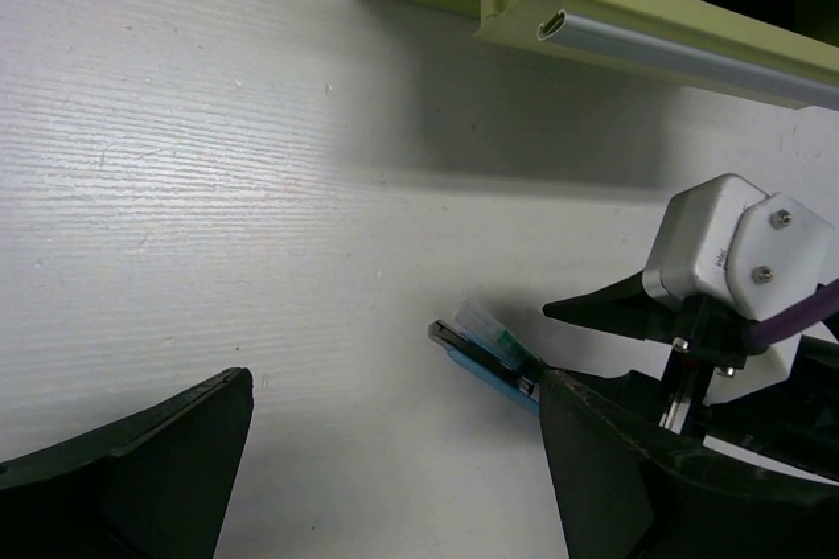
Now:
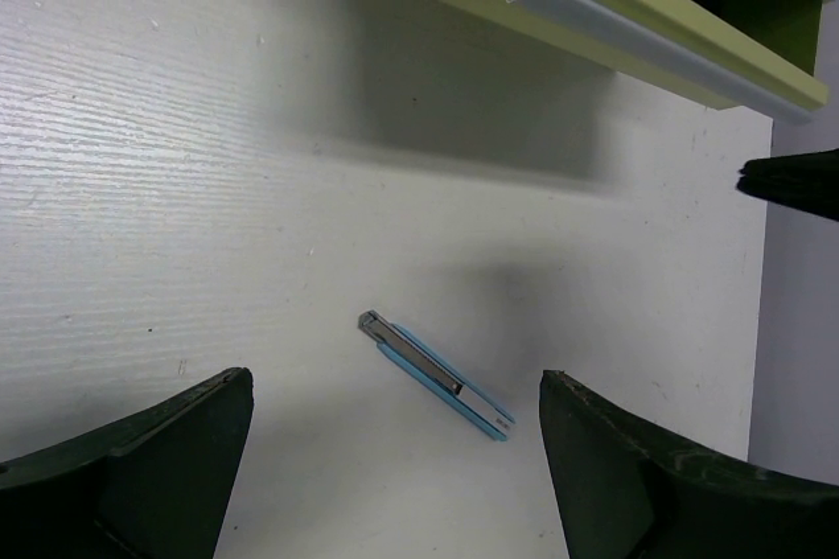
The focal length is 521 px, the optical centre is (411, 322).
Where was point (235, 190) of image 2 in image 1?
[309, 222]
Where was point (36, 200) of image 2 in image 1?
[146, 240]
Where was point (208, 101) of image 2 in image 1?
[284, 145]
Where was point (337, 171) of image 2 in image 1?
[401, 198]
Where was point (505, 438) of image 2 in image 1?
hidden
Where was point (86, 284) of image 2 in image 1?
[185, 310]
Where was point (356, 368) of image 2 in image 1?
[422, 381]
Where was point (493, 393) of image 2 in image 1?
hidden
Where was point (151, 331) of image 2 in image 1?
[238, 349]
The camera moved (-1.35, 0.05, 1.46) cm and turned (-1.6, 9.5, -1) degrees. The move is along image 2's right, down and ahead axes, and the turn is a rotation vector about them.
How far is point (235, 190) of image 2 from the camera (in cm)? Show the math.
Same point in image 1: (309, 222)
Lens distortion: small
Corrected for the turn = (309, 222) rotated by (1.6, -9.5, 1) degrees = (217, 199)
Parallax in x = 217 - 235 = -18 px
Pixels from centre = 217 - 411 = -194 px
Depth = (focal length · move right - pixels from centre · move ahead) / parallax = (521 · (-1.35) - (-194) · 1.46) / (-18) = (-703.35 - (-283.24)) / (-18) = -420.11 / (-18) = 23.3 cm
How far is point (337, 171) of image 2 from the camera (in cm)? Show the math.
Same point in image 1: (401, 198)
Lens distortion: small
Corrected for the turn = (401, 198) rotated by (1.6, -9.5, 1) degrees = (315, 179)
Parallax in x = 315 - 337 = -22 px
Pixels from centre = 315 - 411 = -96 px
Depth = (focal length · move right - pixels from centre · move ahead) / parallax = (521 · (-1.35) - (-96) · 1.46) / (-22) = (-703.35 - (-140.16)) / (-22) = -563.19 / (-22) = 25.6 cm
